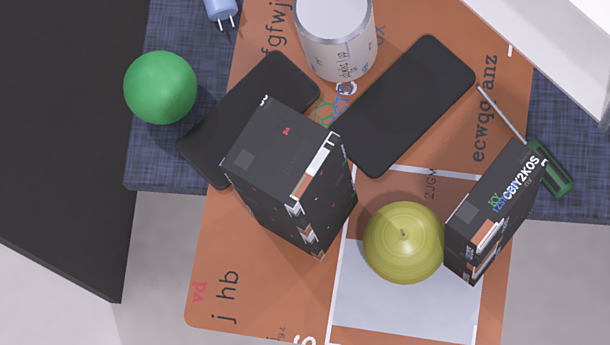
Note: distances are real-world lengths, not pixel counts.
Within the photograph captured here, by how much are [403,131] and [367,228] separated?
0.396ft

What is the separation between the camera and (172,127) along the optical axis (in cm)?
113.1

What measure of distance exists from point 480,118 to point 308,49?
0.604 ft

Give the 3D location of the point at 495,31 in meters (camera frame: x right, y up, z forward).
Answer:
(0.192, 0.142, 1.115)

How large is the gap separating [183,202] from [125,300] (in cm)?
20.4

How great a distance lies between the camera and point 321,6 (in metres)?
1.027

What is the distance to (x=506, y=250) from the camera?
1058 mm

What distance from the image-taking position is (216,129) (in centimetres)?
111.6

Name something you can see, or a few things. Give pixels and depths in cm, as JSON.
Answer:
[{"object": "screwdriver", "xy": [554, 169], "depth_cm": 105.0}, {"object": "can", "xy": [337, 37], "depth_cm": 101.8}]

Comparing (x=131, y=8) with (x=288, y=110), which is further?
(x=131, y=8)

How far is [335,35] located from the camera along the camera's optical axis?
1.018 m

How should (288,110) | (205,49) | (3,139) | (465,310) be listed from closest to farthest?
(288,110)
(465,310)
(205,49)
(3,139)

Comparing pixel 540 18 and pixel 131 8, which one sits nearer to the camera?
pixel 540 18

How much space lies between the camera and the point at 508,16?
1.114 meters

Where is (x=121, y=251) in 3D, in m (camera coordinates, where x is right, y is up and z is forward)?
(-0.325, -0.141, 1.971)

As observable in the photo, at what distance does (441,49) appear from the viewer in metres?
1.111

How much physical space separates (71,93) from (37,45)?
0.155 metres

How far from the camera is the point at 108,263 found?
1.901m
